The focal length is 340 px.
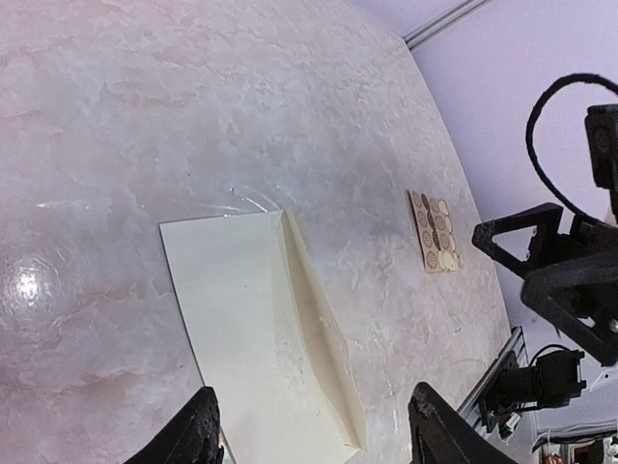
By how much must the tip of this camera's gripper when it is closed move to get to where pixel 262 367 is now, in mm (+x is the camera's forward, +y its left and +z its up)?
(129, 35, -43)

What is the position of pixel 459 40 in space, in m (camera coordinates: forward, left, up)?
(0.678, -0.358, 0.463)

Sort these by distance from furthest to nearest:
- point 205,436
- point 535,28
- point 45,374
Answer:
point 535,28
point 45,374
point 205,436

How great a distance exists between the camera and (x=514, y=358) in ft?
1.787

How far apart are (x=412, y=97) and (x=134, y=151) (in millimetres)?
525

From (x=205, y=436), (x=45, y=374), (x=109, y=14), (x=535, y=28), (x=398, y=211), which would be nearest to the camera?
(x=205, y=436)

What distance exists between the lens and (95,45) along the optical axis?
203mm

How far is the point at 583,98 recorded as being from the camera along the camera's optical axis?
499mm

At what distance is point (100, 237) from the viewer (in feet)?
0.588

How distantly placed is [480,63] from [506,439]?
2.565 feet

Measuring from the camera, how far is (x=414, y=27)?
713 mm

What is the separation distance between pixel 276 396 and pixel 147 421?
9.3 centimetres

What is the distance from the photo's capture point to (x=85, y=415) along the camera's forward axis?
0.461 feet

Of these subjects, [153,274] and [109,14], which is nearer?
[153,274]

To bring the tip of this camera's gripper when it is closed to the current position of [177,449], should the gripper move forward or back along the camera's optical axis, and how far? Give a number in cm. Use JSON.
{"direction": "back", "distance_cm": 3.3}

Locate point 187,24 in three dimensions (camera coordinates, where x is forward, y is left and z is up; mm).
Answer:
(274, 119, 201)

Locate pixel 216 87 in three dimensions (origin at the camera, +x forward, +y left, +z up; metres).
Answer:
(0.276, 0.082, 0.128)

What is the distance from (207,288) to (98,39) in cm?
21.8

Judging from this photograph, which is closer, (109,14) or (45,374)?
(45,374)

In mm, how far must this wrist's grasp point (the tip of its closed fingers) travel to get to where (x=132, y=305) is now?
138

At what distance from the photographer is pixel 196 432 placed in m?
0.073

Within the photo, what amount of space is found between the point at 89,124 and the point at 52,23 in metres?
0.107

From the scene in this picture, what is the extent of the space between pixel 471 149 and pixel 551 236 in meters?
0.572

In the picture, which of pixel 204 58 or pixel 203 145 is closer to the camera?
pixel 203 145

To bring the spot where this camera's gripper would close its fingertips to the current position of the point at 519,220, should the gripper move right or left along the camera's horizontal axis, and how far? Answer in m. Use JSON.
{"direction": "right", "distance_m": 0.138}

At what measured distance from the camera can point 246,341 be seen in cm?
22.4

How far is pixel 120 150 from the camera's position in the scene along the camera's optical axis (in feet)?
0.663
